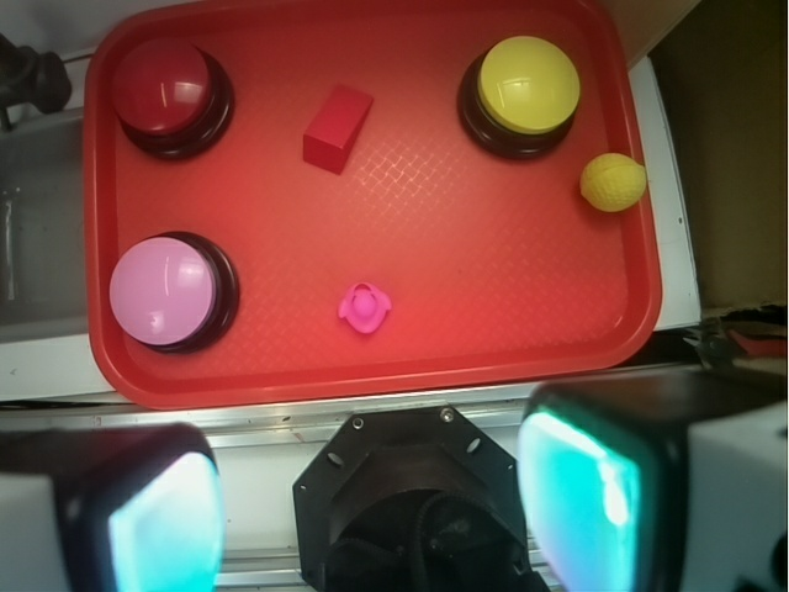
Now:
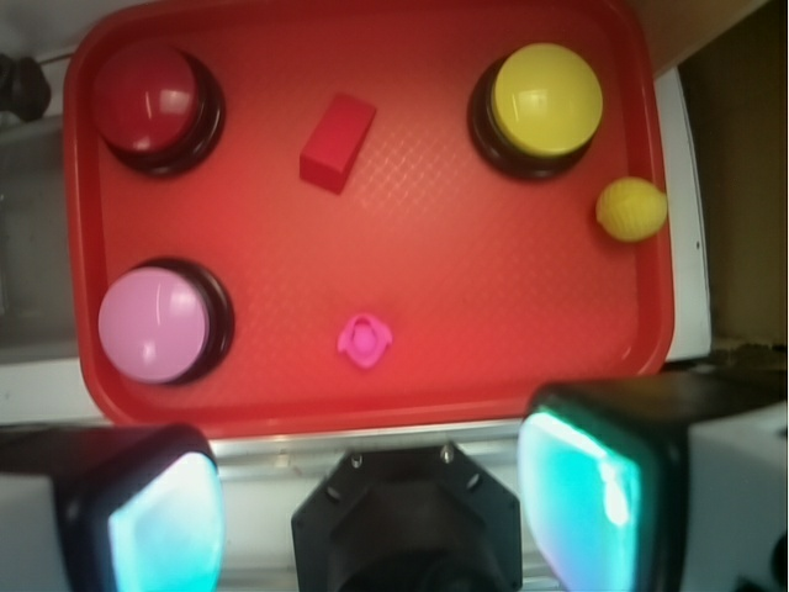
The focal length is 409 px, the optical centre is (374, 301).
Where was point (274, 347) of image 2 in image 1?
[277, 317]
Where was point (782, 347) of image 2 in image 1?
[768, 306]
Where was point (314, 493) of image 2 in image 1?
[316, 460]
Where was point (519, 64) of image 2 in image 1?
[502, 53]
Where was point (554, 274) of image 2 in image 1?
[543, 246]
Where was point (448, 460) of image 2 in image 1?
[448, 420]
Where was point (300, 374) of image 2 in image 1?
[302, 343]
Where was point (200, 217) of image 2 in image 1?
[209, 196]
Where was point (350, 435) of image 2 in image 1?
[351, 400]
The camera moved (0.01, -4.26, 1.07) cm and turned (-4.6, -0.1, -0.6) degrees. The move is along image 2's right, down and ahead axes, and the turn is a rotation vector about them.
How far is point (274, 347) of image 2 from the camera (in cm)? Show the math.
Match in image 1: (277, 317)
Lens distortion: small
Corrected for the turn = (277, 317) rotated by (4.6, 0.1, 0.6) degrees = (278, 283)
Disparity in y = 283 - 347 = -64 px
Pixels from centre = 283 - 301 = -18 px
Depth = (focal length * move down - pixels from centre * move ahead) / disparity = (409 * (-4.26) - (-18) * 1.07) / (-64) = (-1742.34 - (-19.26)) / (-64) = -1723.08 / (-64) = 26.9 cm
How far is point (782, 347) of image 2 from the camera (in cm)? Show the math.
Match in image 1: (768, 306)
Lens distortion: too large to triangulate
Depth ~ 23.4 cm
